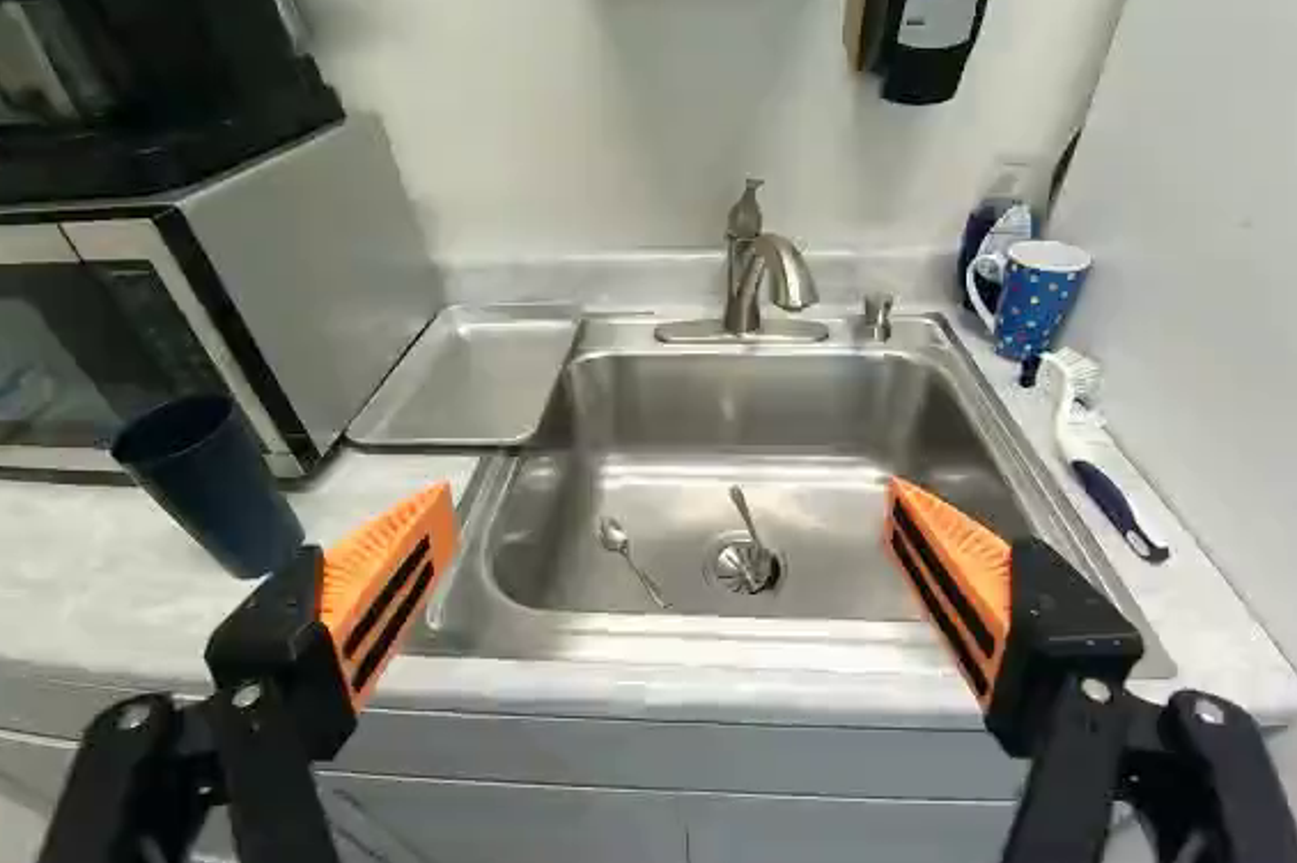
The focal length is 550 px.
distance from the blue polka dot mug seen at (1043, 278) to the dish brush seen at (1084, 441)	7.8 inches
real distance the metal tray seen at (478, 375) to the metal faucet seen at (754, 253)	16.2 inches
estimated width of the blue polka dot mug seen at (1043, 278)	5.2 inches
